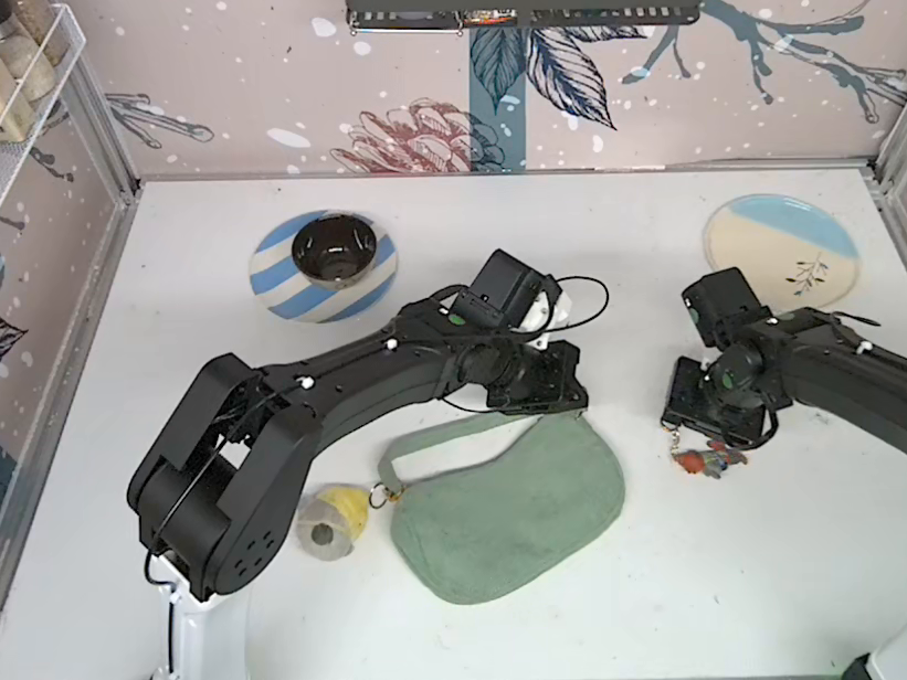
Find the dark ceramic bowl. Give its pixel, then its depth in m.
(317, 242), 1.074 m
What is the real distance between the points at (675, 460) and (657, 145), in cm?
52.5
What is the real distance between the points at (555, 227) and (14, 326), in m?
0.725
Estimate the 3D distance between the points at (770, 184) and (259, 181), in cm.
79.0
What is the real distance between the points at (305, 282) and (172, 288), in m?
0.186
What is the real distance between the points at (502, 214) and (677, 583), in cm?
55.2
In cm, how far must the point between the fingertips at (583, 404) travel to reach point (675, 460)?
13.7
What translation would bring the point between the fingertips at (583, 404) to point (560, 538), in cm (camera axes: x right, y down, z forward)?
-2.8, 14.1, -1.9
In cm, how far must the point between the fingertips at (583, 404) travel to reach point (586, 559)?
16.4
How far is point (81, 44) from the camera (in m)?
0.940
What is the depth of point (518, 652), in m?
0.804
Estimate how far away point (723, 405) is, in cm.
79.1
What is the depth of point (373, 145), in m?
1.250
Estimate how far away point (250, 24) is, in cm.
111.3
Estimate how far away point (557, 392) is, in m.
0.788
